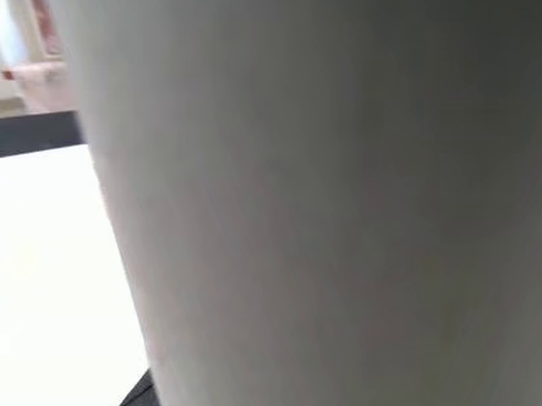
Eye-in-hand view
Question: I'd like the distance from the camera to the spot at (357, 226). (Unit: centimeters) Round it. Format: JSON
Answer: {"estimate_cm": 4}

Question: Less than 10 centimeters between the lens and the point at (223, 384)? Format: JSON
Answer: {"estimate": true}

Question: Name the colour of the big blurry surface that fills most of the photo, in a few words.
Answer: Grey

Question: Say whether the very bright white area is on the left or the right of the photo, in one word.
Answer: Left

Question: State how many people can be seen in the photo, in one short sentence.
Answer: No people can be seen.

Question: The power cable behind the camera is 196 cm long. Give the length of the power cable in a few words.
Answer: 196 cm

